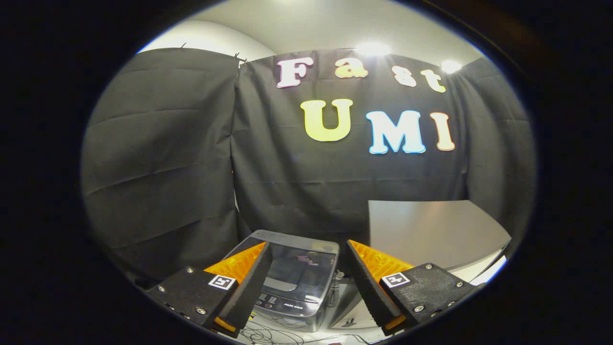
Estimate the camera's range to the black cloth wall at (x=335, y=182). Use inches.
36.4 in
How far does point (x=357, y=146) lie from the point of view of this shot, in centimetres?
89.7 cm
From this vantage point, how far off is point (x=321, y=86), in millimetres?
888 mm
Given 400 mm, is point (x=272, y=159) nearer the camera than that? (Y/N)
N
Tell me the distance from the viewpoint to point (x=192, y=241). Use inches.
24.1 in
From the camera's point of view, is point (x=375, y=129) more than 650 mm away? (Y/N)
Y
